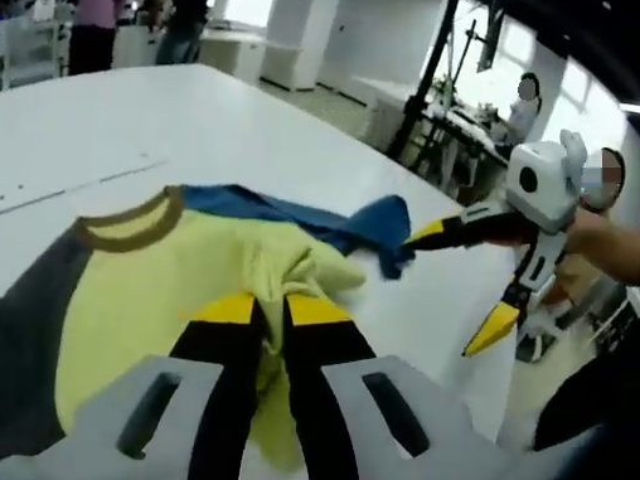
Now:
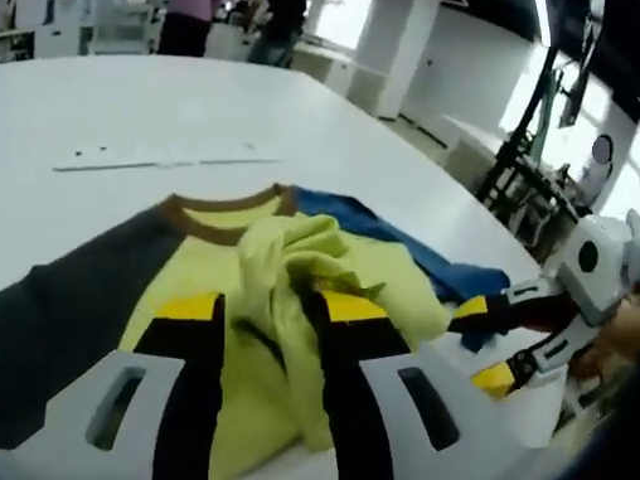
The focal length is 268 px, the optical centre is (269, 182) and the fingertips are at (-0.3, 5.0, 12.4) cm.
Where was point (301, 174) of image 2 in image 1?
[198, 170]
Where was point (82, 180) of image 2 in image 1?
[8, 221]
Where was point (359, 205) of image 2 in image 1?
[246, 192]
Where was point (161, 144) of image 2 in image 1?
[72, 168]
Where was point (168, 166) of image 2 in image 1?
[74, 190]
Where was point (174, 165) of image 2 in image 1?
[79, 188]
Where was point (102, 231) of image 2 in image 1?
[34, 259]
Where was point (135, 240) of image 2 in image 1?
[56, 262]
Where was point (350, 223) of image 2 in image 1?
[238, 210]
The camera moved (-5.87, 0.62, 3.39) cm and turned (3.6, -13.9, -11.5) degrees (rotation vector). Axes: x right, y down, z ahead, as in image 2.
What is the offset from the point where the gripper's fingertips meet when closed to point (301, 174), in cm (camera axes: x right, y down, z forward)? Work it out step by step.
Match in image 1: (198, 170)
Lens distortion: too large to triangulate
Estimated depth ≈ 35.5 cm
Right of the camera = (x − centre x) × depth / focal length = (301 − 269) × 35.5 / 268 = 4.2 cm
Down from the camera = (y − centre y) × depth / focal length = (174 − 182) × 35.5 / 268 = -1.1 cm
Offset = (right, down, depth) − fingertips = (4.2, -1.1, 35.5) − (-0.3, 5.0, 12.4) = (4.5, -6.1, 23.1) cm
Between the fingers? no
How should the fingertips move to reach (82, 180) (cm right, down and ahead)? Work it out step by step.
Match in image 1: (8, 221)
Lens distortion: too large to triangulate
Estimated depth ≈ 23.1 cm
Right of the camera ≈ -19.6 cm
Down from the camera ≈ -0.2 cm
Offset = (right, down, depth) − fingertips = (-19.6, -0.2, 23.1) − (-0.3, 5.0, 12.4) = (-19.3, -5.2, 10.7) cm
Between the fingers? no
